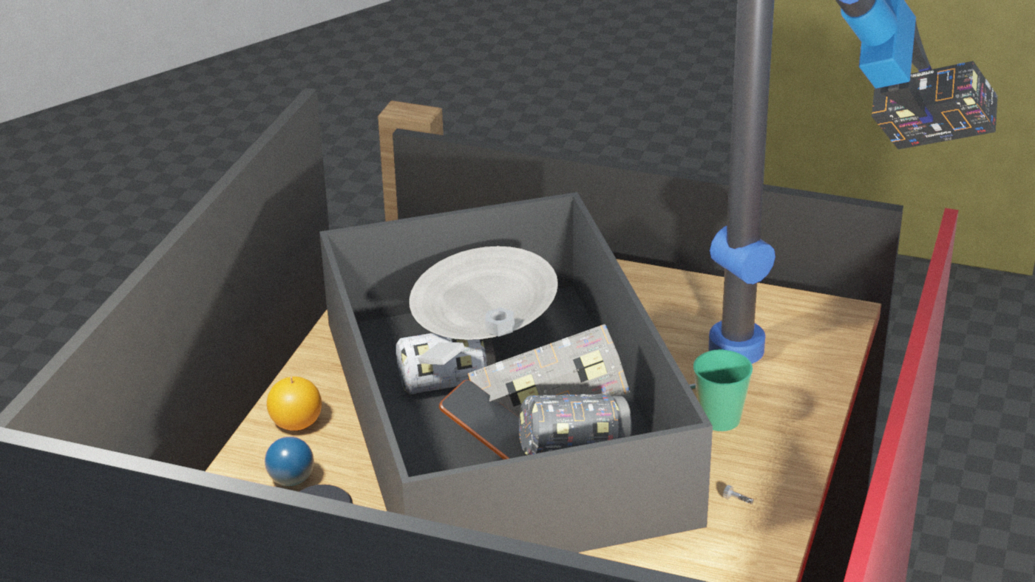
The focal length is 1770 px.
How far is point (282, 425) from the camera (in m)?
2.484
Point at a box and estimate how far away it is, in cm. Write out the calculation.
Pixel: (557, 371)
Endpoints: (496, 401), (619, 357)
Size in the image = √((619 − 496)² + (401 − 357)²) = 131 px
True size ≈ 17.6 cm
Depth = focal length × true size / size in the image = 1770 × 17.6 / 131 = 237.8 cm
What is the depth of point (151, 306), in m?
2.476
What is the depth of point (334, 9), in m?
5.394
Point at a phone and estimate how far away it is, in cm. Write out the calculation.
Pixel: (484, 419)
Endpoints: (451, 392), (521, 446)
Size in the image = √((521 − 451)² + (446 − 392)²) = 88 px
True size ≈ 11.8 cm
Depth = focal length × true size / size in the image = 1770 × 11.8 / 88 = 237.3 cm
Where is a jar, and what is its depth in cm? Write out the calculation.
Pixel: (571, 421)
Endpoints: (519, 427), (628, 407)
Size in the image = √((628 − 519)² + (427 − 407)²) = 111 px
True size ≈ 14.5 cm
Depth = focal length × true size / size in the image = 1770 × 14.5 / 111 = 231.2 cm
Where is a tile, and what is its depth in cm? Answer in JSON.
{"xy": [440, 353], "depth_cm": 248.8}
